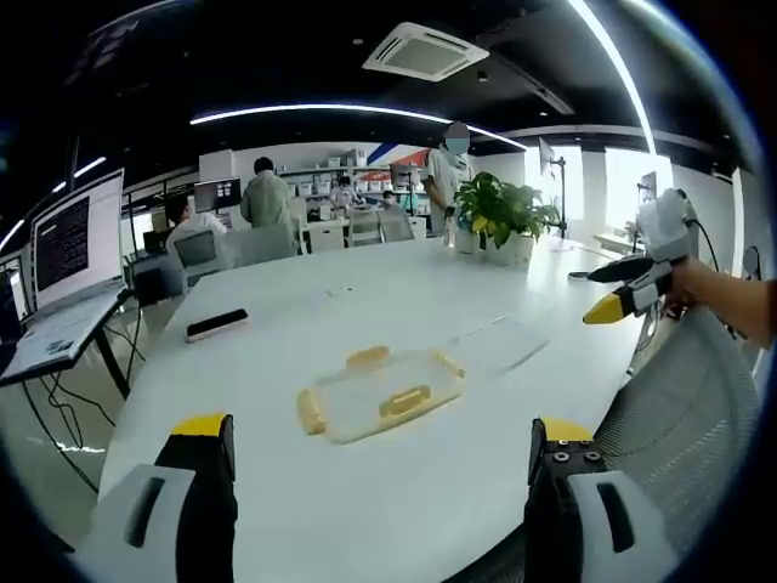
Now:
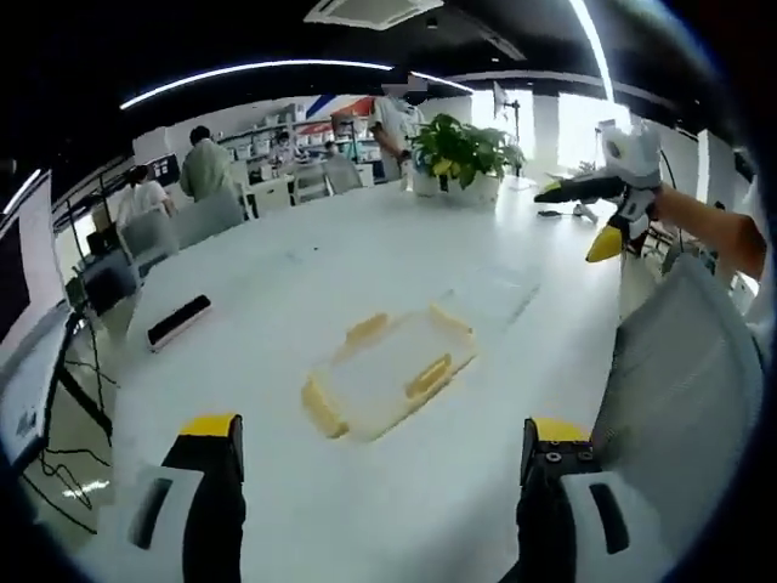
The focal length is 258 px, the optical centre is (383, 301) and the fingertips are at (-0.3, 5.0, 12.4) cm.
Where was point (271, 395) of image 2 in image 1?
[273, 396]
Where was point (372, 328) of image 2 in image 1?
[372, 357]
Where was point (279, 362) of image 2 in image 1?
[289, 373]
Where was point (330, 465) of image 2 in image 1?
[305, 457]
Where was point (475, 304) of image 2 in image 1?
[476, 352]
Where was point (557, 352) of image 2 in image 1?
[545, 404]
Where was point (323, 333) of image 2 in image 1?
[331, 356]
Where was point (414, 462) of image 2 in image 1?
[372, 468]
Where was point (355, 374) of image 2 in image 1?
[346, 392]
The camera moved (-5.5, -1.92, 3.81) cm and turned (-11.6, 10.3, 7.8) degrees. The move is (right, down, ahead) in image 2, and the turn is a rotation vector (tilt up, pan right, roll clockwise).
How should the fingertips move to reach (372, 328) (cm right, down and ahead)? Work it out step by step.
Same point in image 1: (372, 357)
Lens distortion: small
Without the rotation = (372, 357) rotated by (11.6, -10.3, -7.8) degrees = (330, 309)
Shift in x = 330 - 372 = -42 px
Pixels from centre = 330 - 383 = -53 px
Depth = (focal length · move right - pixels from centre · move ahead) / shift = (258 · (-5.5) - (-53) · 3.81) / (-42) = (-1419 - (-201.93)) / (-42) = -1217.07 / (-42) = 29.0 cm
Right of the camera = (x - centre x) · depth / focal length = (372 - 383) · 29.0 / 258 = -1.2 cm
Down from the camera = (y - centre y) · depth / focal length = (328 - 301) · 29.0 / 258 = 3.0 cm
Offset = (right, down, depth) - fingertips = (-1.2, 3.0, 29.0) - (-0.3, 5.0, 12.4) = (-0.9, -2.0, 16.6) cm
Between the fingers? no
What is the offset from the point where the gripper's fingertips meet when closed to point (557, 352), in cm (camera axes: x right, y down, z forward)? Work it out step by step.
Same point in image 1: (545, 404)
Lens distortion: significant, but it mostly cancels in the depth
Without the rotation = (545, 404) rotated by (11.6, -10.3, -7.8) degrees = (488, 324)
Shift in x = 488 - 557 = -69 px
Pixels from centre = 488 - 383 = 105 px
Depth = (focal length · move right - pixels from centre · move ahead) / shift = (258 · (-5.5) - 105 · 3.81) / (-69) = (-1419 - 400.05) / (-69) = -1819.05 / (-69) = 26.4 cm
Right of the camera ≈ 21.9 cm
Down from the camera ≈ 6.5 cm
Offset = (right, down, depth) - fingertips = (21.9, 6.5, 26.4) - (-0.3, 5.0, 12.4) = (22.2, 1.5, 14.0) cm
Between the fingers? no
